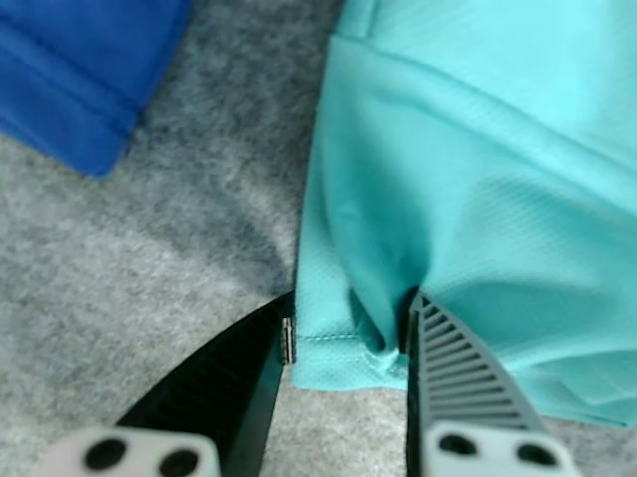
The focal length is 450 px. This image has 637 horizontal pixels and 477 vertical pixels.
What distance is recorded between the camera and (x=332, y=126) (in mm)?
104

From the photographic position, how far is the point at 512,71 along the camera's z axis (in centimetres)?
9.6

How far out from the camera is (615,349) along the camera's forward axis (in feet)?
0.39

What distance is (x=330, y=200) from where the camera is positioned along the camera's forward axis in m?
0.11

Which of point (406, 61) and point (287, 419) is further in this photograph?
point (287, 419)

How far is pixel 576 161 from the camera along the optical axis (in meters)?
0.10

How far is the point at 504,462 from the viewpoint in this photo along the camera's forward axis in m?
0.07

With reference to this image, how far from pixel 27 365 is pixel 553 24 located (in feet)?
0.53

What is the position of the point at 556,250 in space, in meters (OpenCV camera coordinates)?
(0.061, 0.004, 0.113)

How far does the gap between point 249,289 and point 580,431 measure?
114 mm

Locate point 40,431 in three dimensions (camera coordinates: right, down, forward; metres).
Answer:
(-0.087, 0.064, 0.146)

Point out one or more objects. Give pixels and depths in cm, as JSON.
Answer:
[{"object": "teal shirt", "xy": [478, 178], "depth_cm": 10.5}, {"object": "blue shirt", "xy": [81, 69], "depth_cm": 9.4}]

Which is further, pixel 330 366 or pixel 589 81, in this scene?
pixel 330 366

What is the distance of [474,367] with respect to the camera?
93 mm

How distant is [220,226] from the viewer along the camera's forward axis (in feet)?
0.38

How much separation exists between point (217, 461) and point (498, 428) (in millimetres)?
47
